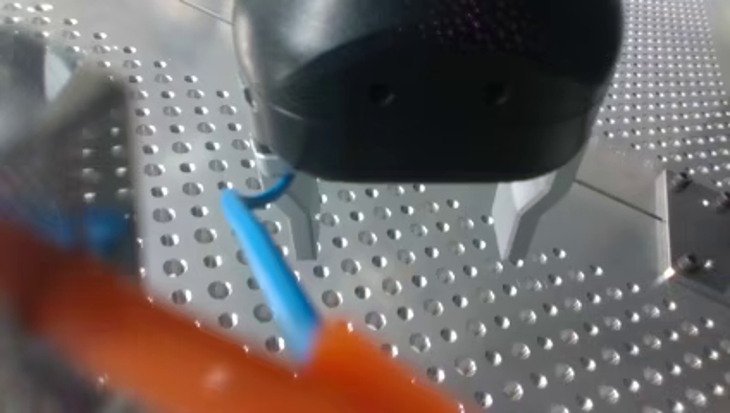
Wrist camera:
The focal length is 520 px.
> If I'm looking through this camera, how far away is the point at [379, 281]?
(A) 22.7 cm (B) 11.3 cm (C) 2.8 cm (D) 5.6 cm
A
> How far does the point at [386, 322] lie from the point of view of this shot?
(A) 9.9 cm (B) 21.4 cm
B
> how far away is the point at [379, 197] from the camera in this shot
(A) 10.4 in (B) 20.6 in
A
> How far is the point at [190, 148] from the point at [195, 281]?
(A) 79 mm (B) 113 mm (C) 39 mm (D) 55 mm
A
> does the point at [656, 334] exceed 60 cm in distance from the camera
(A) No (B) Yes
A
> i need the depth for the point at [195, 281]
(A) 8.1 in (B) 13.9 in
A
